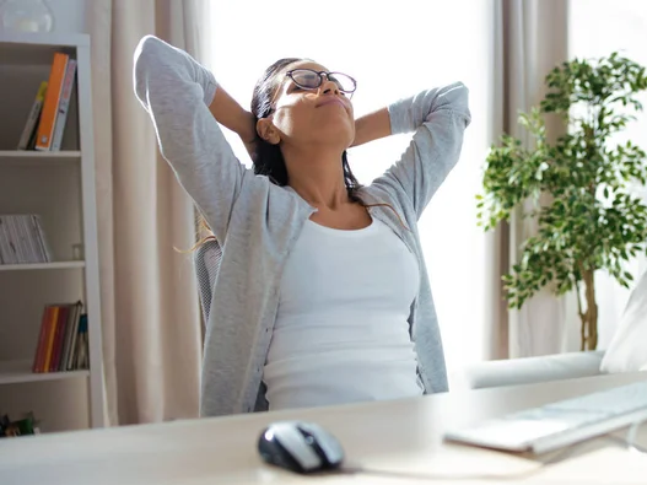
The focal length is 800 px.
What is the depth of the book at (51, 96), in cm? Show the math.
Endpoints: (61, 52), (41, 150)
True size ≈ 31.7 cm
Size in the image = √((61 - 41)² + (150 - 52)²) = 100 px
Distance = focal length × true size / size in the image = 800 × 31.7 / 100 = 253.6 cm
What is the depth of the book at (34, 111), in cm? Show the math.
Endpoints: (45, 81), (22, 150)
True size ≈ 23.4 cm
Size in the image = √((45 - 22)² + (150 - 81)²) = 73 px
Distance = focal length × true size / size in the image = 800 × 23.4 / 73 = 256.4 cm
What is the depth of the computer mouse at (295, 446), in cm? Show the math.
Endpoints: (257, 442), (344, 455)
True size ≈ 7.9 cm
Size in the image = √((344 - 257)² + (455 - 442)²) = 88 px
Distance = focal length × true size / size in the image = 800 × 7.9 / 88 = 71.8 cm
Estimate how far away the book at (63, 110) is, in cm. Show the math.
Endpoints: (73, 58), (54, 151)
True size ≈ 30.4 cm
Size in the image = √((73 - 54)² + (151 - 58)²) = 95 px
Distance = focal length × true size / size in the image = 800 × 30.4 / 95 = 256.0 cm
